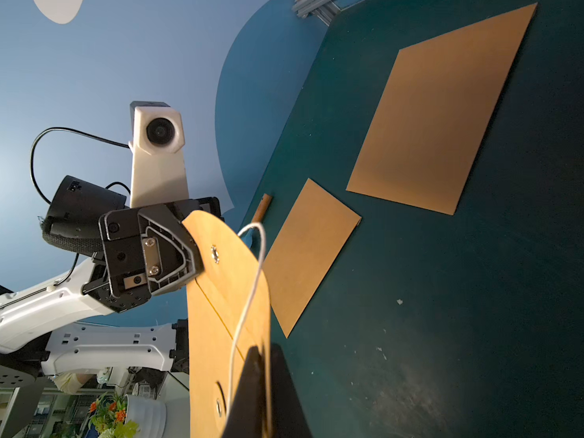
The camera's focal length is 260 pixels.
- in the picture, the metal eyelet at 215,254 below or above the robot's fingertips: above
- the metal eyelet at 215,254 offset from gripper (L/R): 2.7 cm left
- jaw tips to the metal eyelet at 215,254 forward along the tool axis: 6.5 cm
